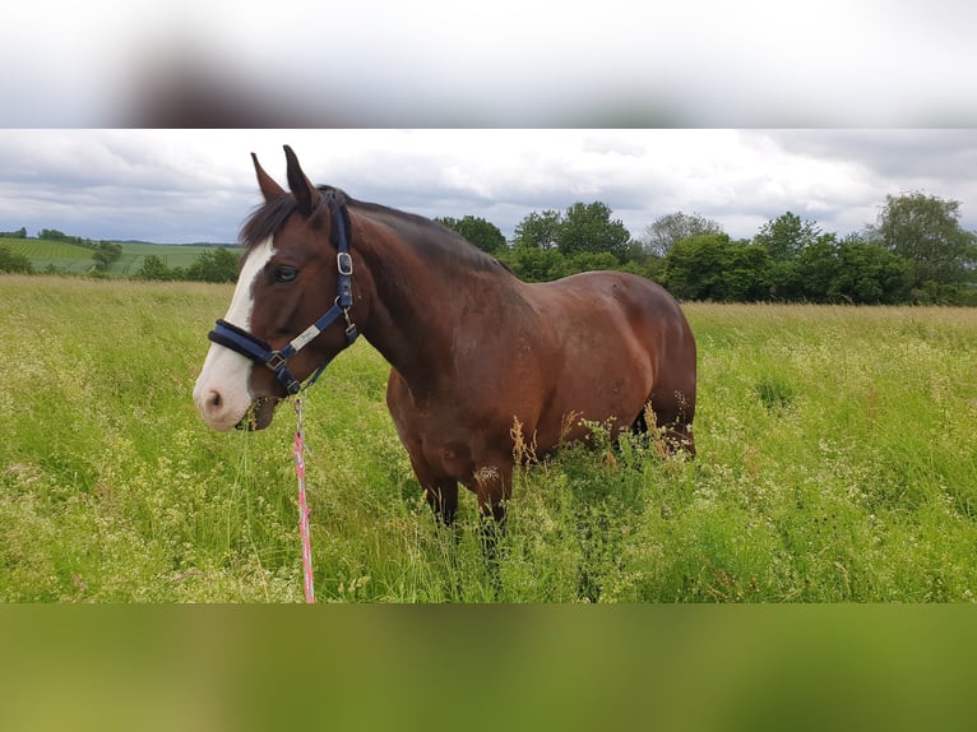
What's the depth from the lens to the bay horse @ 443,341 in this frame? 197.8 cm
